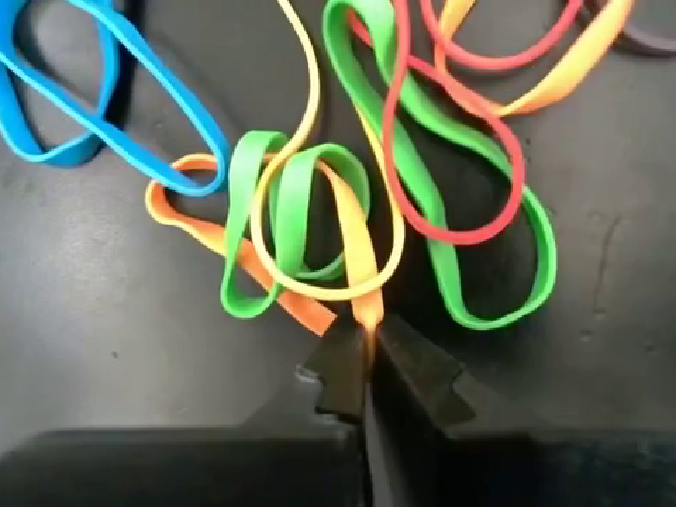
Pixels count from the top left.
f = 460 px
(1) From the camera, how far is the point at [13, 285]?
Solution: 12.7 centimeters.
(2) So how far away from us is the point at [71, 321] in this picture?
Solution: 12.4 centimeters.
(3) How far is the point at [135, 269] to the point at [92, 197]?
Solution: 2.1 centimeters.
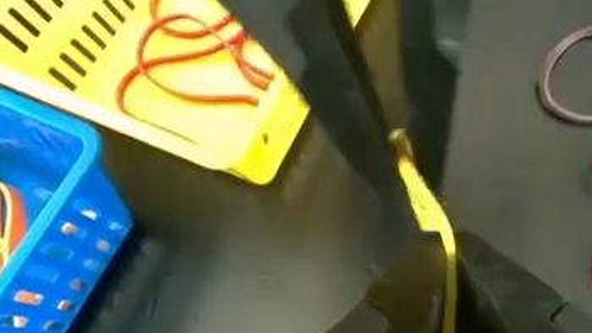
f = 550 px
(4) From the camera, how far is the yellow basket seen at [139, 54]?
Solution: 23.8 centimeters.
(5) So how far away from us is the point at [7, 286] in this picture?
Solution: 15.3 centimeters.
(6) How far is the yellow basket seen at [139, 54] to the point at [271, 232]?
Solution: 9.4 centimeters.
